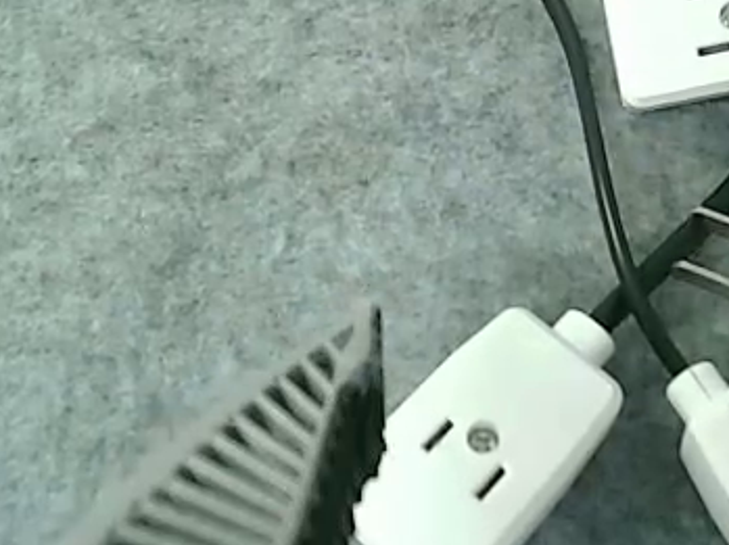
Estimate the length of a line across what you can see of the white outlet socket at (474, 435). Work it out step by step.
Real size ≈ 3.0 cm
Endpoints: (418, 388), (555, 504)
Apparent size = √((555 − 418)² + (504 − 388)²) = 180 px
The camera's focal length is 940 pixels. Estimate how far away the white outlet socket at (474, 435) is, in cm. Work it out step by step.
Depth = focal length × real size / apparent size = 940 × 3.0 / 180 = 15.7 cm
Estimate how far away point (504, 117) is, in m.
0.213
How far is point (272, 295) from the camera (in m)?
0.200
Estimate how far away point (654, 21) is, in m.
0.192
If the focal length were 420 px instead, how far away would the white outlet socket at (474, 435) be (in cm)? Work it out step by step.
Depth = focal length × real size / apparent size = 420 × 3.0 / 180 = 7.0 cm
